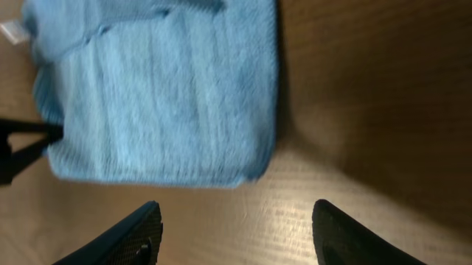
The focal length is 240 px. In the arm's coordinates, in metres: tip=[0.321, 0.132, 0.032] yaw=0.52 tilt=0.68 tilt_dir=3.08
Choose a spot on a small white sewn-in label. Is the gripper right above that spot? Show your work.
Small white sewn-in label: pixel (18, 39)
Going straight down, the gripper lands at: (278, 190)
Offset right in the image ≈ -0.380 m
Offset up in the image ≈ 0.143 m
Image right, in the arm's axes = (cos(yaw), sin(yaw)) = (cos(0.52), sin(0.52)) = (0.868, 0.497)
Image up, in the arm's axes = (-sin(yaw), cos(yaw)) = (-0.497, 0.868)
Move = offset right * image right + offset up * image up = -0.380 * (0.868, 0.497) + 0.143 * (-0.497, 0.868) = (-0.401, -0.065) m
Target = tip + move = (0.321, 0.132) + (-0.401, -0.065) = (-0.080, 0.067) m
Distance to move = sqrt((-0.401)^2 + (-0.065)^2) = 0.406 m
Lined up (within 0.02 m)? 0.406 >= 0.02, so no
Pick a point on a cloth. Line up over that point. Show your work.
Cloth: pixel (158, 77)
Going straight down, the gripper lands at: (278, 190)
Offset right in the image ≈ -0.093 m
Offset up in the image ≈ 0.067 m
Image right, in the arm's axes = (cos(yaw), sin(yaw)) = (cos(0.52), sin(0.52)) = (0.868, 0.497)
Image up, in the arm's axes = (-sin(yaw), cos(yaw)) = (-0.497, 0.868)
Move = offset right * image right + offset up * image up = -0.093 * (0.868, 0.497) + 0.067 * (-0.497, 0.868) = (-0.114, 0.012) m
Target = tip + move = (0.321, 0.132) + (-0.114, 0.012) = (0.207, 0.144) m
Distance to move = sqrt((-0.114)^2 + 0.012^2) = 0.115 m
Already lined up (within 0.02 m)? 0.115 >= 0.02, so no
